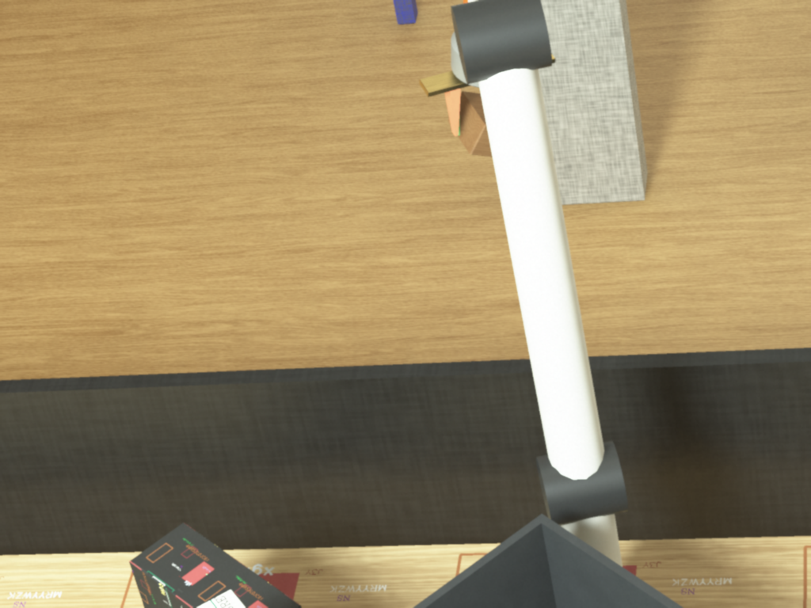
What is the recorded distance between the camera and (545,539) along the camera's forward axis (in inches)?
77.39

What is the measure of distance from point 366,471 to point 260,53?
6.623 feet

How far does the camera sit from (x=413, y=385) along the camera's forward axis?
2263 millimetres

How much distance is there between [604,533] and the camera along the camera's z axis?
2046 millimetres

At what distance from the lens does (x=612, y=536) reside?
205.7 cm

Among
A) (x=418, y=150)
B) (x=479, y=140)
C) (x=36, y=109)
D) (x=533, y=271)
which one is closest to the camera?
(x=533, y=271)

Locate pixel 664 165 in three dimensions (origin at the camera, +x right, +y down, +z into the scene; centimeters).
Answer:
(41.5, -22.2, 377.3)

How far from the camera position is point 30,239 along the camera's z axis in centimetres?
390.6

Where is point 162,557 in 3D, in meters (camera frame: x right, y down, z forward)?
(-0.209, 0.219, 2.034)

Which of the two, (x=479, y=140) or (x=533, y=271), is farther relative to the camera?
(x=479, y=140)

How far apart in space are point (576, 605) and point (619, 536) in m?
0.38

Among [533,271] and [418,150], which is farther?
[418,150]

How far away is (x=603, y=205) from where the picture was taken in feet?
12.19

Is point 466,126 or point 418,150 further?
point 418,150

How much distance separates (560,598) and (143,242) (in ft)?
6.42

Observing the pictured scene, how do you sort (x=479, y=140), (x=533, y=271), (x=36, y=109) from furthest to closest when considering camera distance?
(x=36, y=109)
(x=479, y=140)
(x=533, y=271)

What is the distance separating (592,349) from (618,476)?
4.722ft

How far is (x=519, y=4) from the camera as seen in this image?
1.81 meters

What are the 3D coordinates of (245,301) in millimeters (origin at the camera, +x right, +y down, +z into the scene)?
(-248, -4, 3673)

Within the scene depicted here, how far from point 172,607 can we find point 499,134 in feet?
1.65

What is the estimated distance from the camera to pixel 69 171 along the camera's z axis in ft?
13.29

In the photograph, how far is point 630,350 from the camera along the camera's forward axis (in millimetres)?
3425

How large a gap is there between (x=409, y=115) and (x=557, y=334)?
6.905 ft
